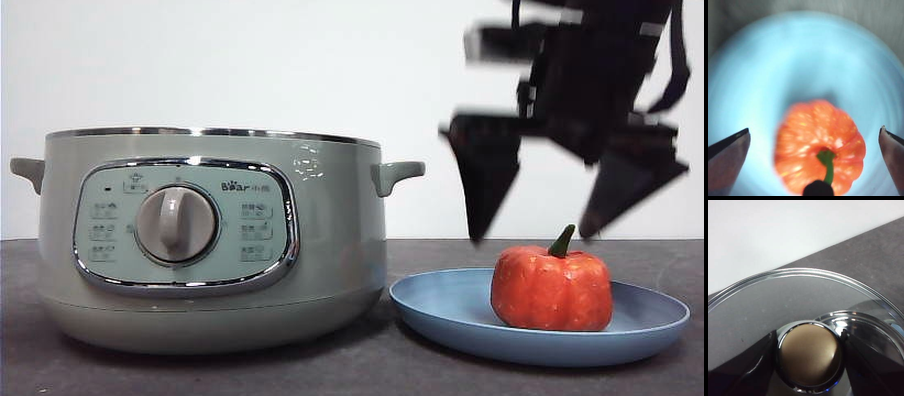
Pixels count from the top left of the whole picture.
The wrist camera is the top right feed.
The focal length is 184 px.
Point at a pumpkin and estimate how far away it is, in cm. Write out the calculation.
Position in the image: (818, 143)
Endpoints: (775, 146), (865, 149)
Size in pixels = sqrt((865 - 775)**2 + (149 - 146)**2) = 90 px
Actual size ~ 7.0 cm
Depth = focal length * actual size / size in pixels = 184 * 7.0 / 90 = 14.3 cm
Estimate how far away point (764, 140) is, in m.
0.191
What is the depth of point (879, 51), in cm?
17.7
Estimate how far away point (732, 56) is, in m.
0.169
